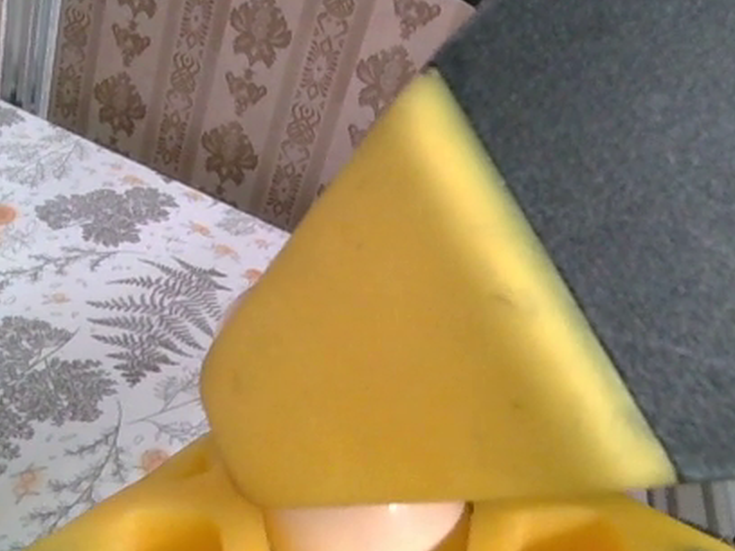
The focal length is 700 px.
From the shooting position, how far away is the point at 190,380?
47.2 centimetres

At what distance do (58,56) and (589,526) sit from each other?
83.1 cm

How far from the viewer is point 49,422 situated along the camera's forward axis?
40.7cm

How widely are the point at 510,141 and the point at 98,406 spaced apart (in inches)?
16.85

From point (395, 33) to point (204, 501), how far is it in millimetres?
615

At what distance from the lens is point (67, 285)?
1.683ft

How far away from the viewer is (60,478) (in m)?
0.380

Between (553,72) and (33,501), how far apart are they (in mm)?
387

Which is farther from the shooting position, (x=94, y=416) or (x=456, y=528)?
(x=94, y=416)

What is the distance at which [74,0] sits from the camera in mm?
729

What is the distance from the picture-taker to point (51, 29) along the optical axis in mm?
744

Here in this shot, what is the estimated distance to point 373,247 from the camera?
0.169 ft

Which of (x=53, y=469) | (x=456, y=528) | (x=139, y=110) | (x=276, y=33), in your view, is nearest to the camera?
(x=456, y=528)

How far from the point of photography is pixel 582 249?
0.046m

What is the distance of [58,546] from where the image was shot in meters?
0.067

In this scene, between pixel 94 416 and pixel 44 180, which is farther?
pixel 44 180

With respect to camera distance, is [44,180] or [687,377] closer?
[687,377]

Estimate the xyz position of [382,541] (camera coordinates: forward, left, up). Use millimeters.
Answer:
(70, -1, -26)

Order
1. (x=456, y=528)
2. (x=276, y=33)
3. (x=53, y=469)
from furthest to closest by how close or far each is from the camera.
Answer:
(x=276, y=33) → (x=53, y=469) → (x=456, y=528)

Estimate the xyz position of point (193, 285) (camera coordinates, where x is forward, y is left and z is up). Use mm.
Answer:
(563, 139, -7)

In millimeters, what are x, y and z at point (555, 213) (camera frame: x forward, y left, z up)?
(46, -12, 4)

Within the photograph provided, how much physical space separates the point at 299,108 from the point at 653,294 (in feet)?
2.227

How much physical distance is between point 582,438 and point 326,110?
0.668 m
